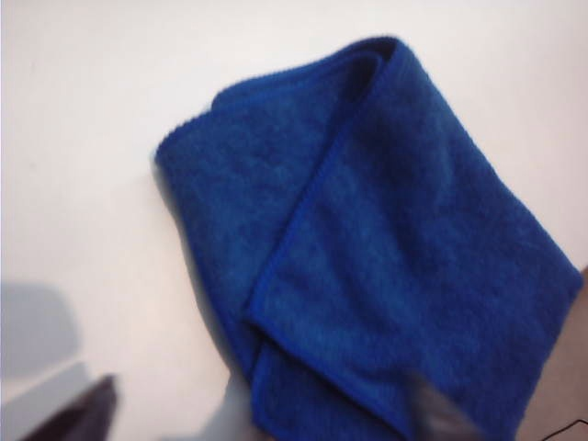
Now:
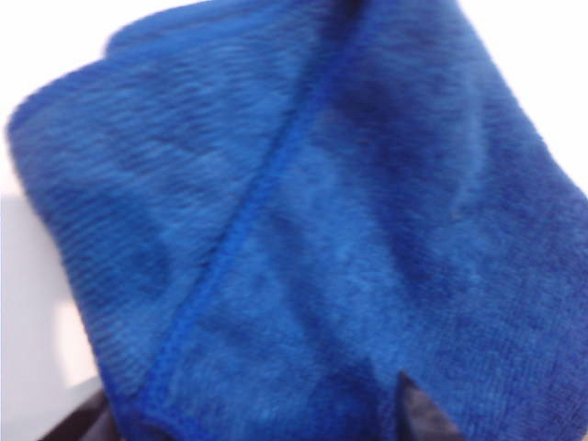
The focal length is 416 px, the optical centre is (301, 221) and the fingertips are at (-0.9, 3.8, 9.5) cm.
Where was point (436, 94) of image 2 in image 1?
[419, 132]
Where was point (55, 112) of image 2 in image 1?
[195, 136]
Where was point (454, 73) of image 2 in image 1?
[429, 119]
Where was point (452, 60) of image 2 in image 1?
[428, 111]
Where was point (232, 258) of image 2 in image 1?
[296, 233]
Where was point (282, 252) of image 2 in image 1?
[326, 231]
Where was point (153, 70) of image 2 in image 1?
[250, 114]
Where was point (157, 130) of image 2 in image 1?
[253, 150]
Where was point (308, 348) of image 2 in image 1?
[345, 297]
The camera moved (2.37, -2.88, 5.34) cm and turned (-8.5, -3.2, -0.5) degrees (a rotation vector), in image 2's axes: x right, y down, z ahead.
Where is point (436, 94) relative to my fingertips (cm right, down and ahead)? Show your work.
In image 1: (419, 132)
Lens distortion: small
Without the rotation = (419, 132) rotated by (8.5, 3.2, 0.5) degrees = (452, 64)
Parallax in y = 64 - 94 = -30 px
Pixels from centre = 64 - 221 = -157 px
Depth = (focal length × move down - pixels from centre × move ahead) / parallax = (416 × (-2.88) - (-157) × 5.34) / (-30) = (-1198.08 - (-838.38)) / (-30) = -359.7 / (-30) = 12.0 cm
Right of the camera = (x - centre x) × depth / focal length = (436 - 301) × 12.0 / 416 = 3.9 cm
Down from the camera = (y - centre y) × depth / focal length = (94 - 221) × 12.0 / 416 = -3.7 cm
From the fingertips = (right, down, depth) - fingertips = (3.9, -3.7, 12.0) - (-0.9, 3.8, 9.5) = (4.8, -7.5, 2.5) cm
Would closing now pinch that exact spot? no
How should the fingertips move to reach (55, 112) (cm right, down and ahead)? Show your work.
In image 1: (195, 136)
Lens distortion: small
Without the rotation = (195, 136) rotated by (8.5, 3.2, 0.5) degrees = (217, 70)
Parallax in x = 217 - 55 = 162 px
Pixels from centre = 217 - 301 = -84 px
Depth = (focal length × move right - pixels from centre × move ahead) / parallax = (416 × 2.37 - (-84) × 5.34) / 162 = (985.92 - (-448.56)) / 162 = 1434.48 / 162 = 8.9 cm
Right of the camera = (x - centre x) × depth / focal length = (55 - 301) × 8.9 / 416 = -5.3 cm
Down from the camera = (y - centre y) × depth / focal length = (112 - 221) × 8.9 / 416 = -2.3 cm
From the fingertips = (right, down, depth) - fingertips = (-5.3, -2.3, 8.9) - (-0.9, 3.8, 9.5) = (-4.4, -6.1, -0.6) cm
Would closing now pinch that exact spot? no
